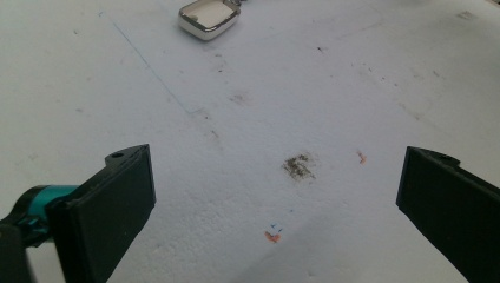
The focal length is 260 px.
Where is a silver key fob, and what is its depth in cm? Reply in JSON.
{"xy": [206, 17], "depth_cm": 25.2}
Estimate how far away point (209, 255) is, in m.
0.139
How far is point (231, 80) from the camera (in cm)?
22.2
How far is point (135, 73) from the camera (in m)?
0.205
